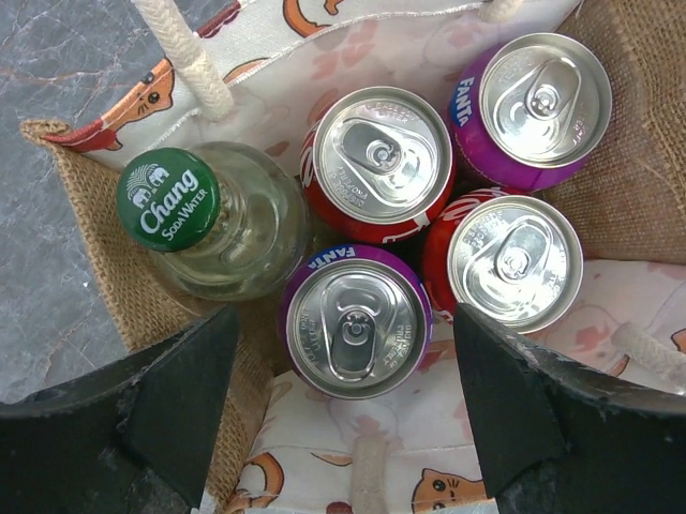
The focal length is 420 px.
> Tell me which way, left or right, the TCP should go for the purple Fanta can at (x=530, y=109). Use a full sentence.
With the gripper as reference, the purple Fanta can at (x=530, y=109) sits to the right.
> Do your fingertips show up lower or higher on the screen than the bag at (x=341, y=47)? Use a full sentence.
The fingertips are lower in the photo.
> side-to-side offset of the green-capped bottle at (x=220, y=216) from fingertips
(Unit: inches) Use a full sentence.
With respect to the gripper tips, the lateral displacement of the green-capped bottle at (x=220, y=216) is 1.3 in to the left.
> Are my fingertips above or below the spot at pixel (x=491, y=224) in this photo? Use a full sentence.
The fingertips appear below the spot at pixel (x=491, y=224) in the photo.
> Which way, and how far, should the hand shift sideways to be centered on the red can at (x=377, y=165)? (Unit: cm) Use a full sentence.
In the left-right direction, the red can at (x=377, y=165) is displaced from the claw by 1.4 cm to the right.
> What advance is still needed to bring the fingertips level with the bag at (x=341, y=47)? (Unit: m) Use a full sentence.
Along where the gripper points, the separation between its tips and the bag at (x=341, y=47) is 0.079 m.
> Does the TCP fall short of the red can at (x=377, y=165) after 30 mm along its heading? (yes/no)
yes
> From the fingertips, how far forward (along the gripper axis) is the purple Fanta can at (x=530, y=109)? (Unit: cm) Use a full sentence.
In the gripper's forward direction, the gap from the tips to the purple Fanta can at (x=530, y=109) measures 6.7 cm.
